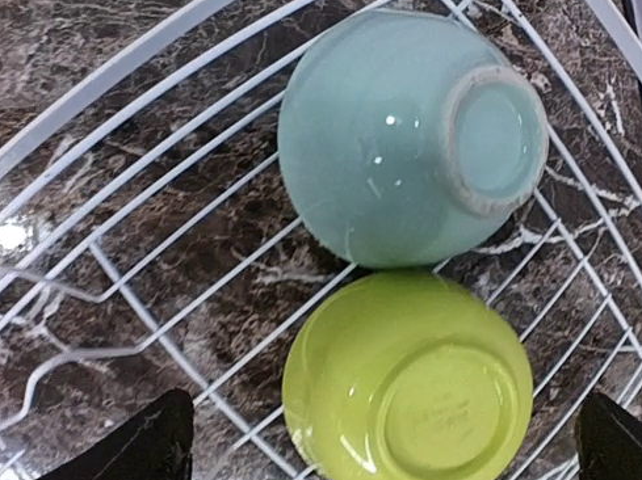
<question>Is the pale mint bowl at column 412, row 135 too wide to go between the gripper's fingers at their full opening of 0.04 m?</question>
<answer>Yes</answer>
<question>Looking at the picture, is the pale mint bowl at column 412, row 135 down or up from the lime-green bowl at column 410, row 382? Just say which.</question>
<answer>Up</answer>
